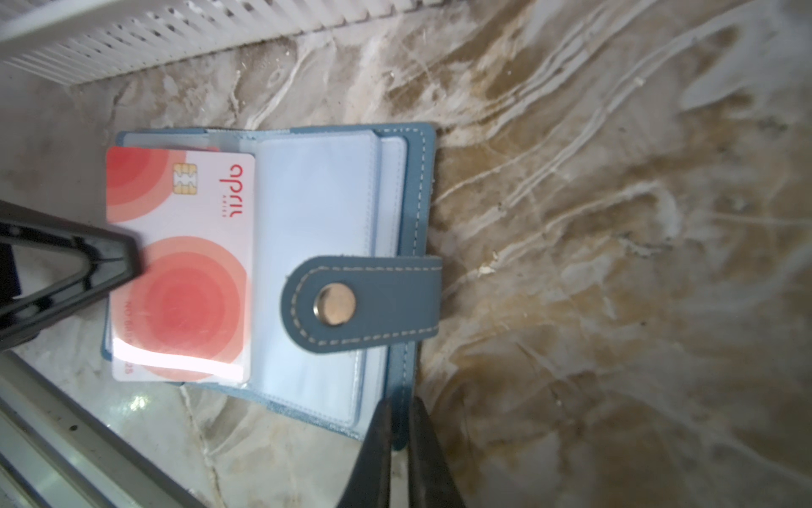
The white slotted basket seen at (74, 41) is the destination. Which way should the card holder seen at (368, 207) be pushed: left or right?
left
For reaching the white slotted basket seen at (74, 41), does the card holder seen at (368, 207) go up or down in the picture?
up
